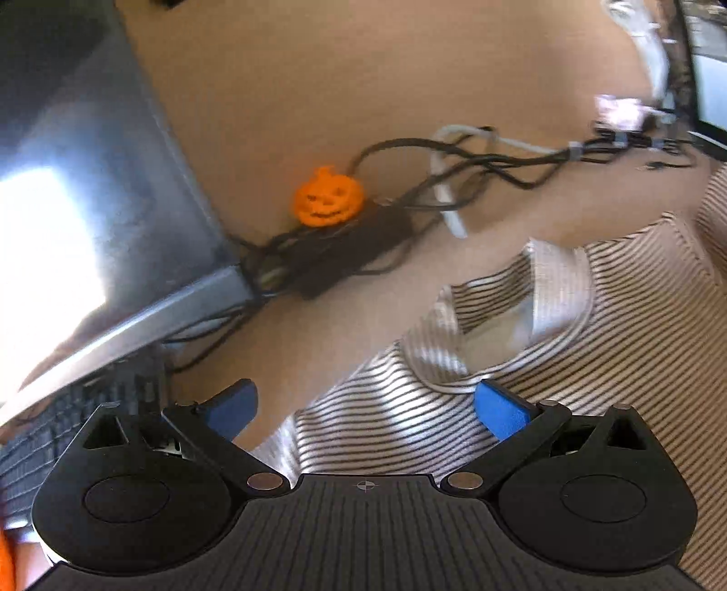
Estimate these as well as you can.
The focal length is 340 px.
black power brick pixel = (x=358, y=245)
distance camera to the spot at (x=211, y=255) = 12.7 centimetres
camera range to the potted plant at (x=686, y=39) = not in this picture
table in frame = true
